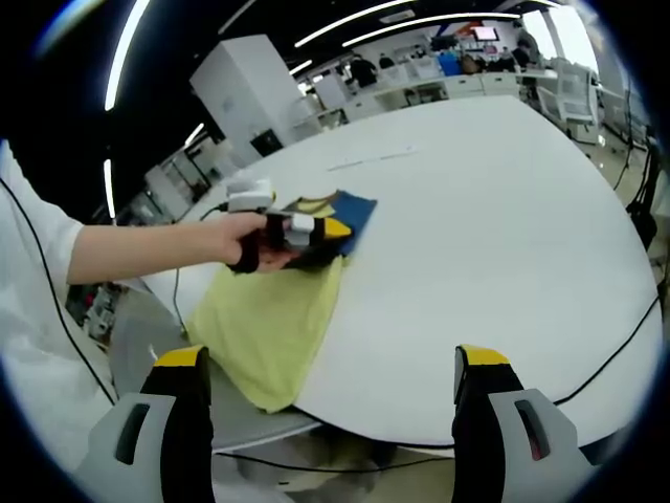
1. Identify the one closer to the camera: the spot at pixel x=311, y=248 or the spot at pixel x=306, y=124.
spot at pixel x=311, y=248
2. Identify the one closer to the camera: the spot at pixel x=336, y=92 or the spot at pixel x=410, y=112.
spot at pixel x=410, y=112
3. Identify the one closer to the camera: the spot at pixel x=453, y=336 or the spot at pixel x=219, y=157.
spot at pixel x=453, y=336
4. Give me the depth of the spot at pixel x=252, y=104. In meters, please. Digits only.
2.43
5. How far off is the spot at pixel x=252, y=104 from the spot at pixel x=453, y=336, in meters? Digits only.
3.31
